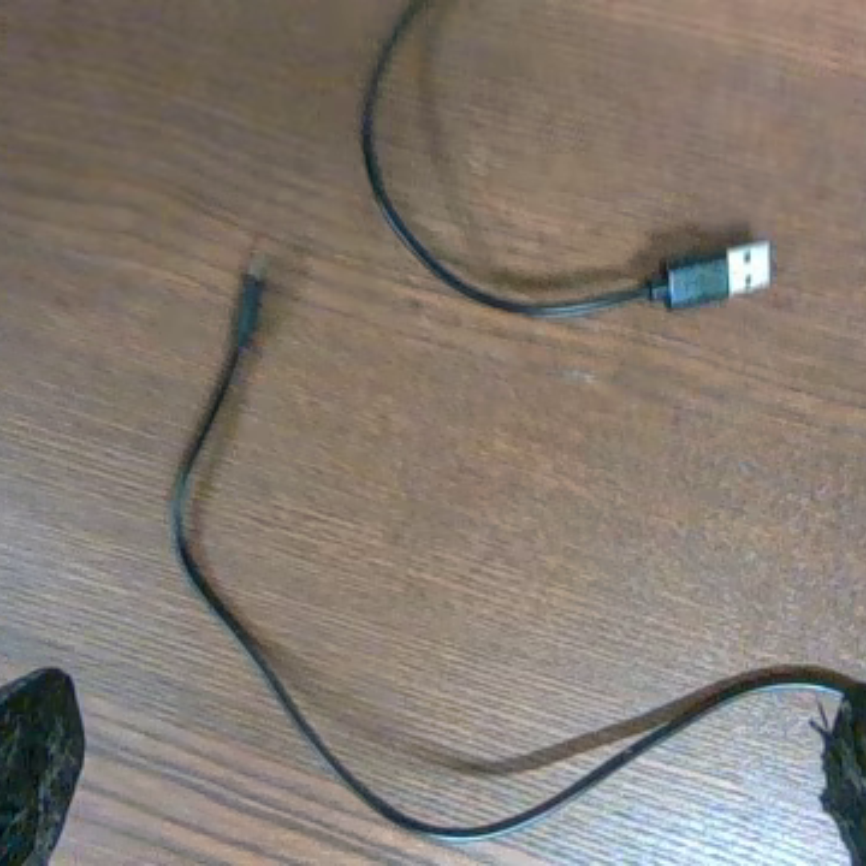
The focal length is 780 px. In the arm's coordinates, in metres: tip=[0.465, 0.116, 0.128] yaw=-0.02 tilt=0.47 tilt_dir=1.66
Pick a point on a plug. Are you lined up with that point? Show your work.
Plug: at (713, 277)
Where the gripper would land: (489, 572)
Gap right in the image: about 0.061 m
Gap up in the image: about 0.083 m
Image right, in the arm's axes = (cos(yaw), sin(yaw)) = (cos(-0.02), sin(-0.02)) = (1.000, -0.020)
Image up, in the arm's axes = (-sin(yaw), cos(yaw)) = (0.020, 1.000)
Move = gap right * image right + gap up * image up = 0.061 * (1.000, -0.020) + 0.083 * (0.020, 1.000) = (0.063, 0.082) m
Goal = tip + move = (0.465, 0.116) + (0.063, 0.082) = (0.528, 0.198) m
Length of the move = sqrt(0.063^2 + 0.082^2) = 0.103 m
Lined up (within 0.02 m)? 0.103 >= 0.02, so no
